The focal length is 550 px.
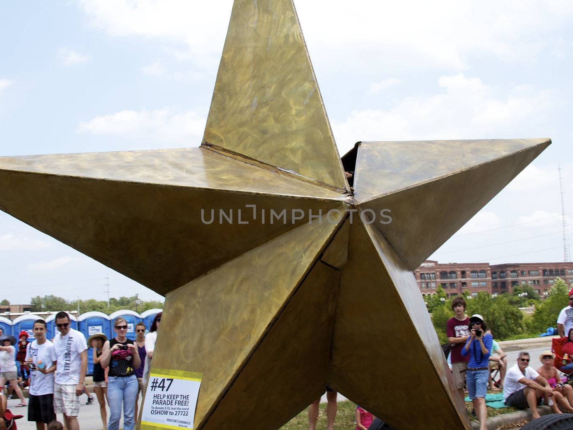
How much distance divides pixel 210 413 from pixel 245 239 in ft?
3.65

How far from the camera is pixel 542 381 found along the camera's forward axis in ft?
26.7

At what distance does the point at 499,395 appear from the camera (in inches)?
356

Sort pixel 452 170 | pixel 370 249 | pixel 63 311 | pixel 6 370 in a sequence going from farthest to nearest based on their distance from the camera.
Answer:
pixel 6 370 → pixel 63 311 → pixel 452 170 → pixel 370 249

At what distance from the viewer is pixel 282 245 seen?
11.8ft

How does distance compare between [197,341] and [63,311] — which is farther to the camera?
[63,311]

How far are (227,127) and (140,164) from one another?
2.88 ft

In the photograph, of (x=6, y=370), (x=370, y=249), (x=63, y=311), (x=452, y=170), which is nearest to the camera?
(x=370, y=249)

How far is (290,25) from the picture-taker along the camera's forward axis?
4.43 m

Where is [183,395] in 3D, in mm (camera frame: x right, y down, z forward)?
(-659, 1159, 3562)

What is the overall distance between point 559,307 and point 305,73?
26.9 m

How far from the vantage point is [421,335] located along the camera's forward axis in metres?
3.76

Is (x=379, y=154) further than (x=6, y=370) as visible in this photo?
No

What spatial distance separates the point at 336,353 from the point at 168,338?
1.21m

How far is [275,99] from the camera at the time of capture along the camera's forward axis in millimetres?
4239

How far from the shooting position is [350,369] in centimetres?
408

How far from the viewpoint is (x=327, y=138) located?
3847mm

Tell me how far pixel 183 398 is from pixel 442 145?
9.41 feet

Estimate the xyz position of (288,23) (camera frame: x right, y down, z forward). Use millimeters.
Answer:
(17, -1543, 4448)

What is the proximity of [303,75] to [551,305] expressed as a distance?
27608mm

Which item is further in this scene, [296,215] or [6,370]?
[6,370]

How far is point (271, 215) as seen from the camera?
142 inches

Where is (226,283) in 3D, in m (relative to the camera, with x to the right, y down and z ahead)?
(-0.40, 0.46, 3.75)
